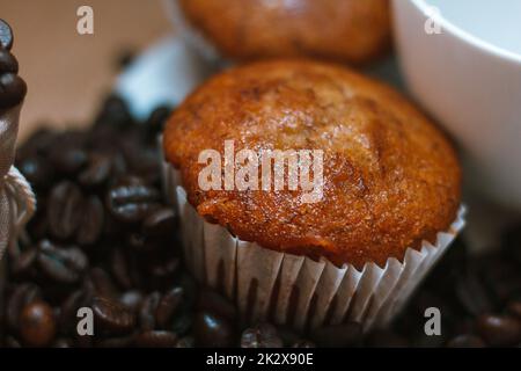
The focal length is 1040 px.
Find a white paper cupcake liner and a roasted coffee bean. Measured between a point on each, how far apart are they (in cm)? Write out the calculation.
White paper cupcake liner: pixel (298, 274), depth ≈ 20.2 cm
Roasted coffee bean: pixel (65, 210), depth ≈ 21.8 cm
Gap across the image ≈ 4.9 cm
Depth gap = 21.8 - 20.2 = 1.6 cm
Total distance = sqrt(gap across the image^2 + depth gap^2) = sqrt(4.9^2 + 1.6^2) = 5.2 cm
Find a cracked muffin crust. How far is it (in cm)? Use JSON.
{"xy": [358, 160], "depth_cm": 20.2}
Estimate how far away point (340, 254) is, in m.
0.198
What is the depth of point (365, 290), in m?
0.207
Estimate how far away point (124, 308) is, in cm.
20.8
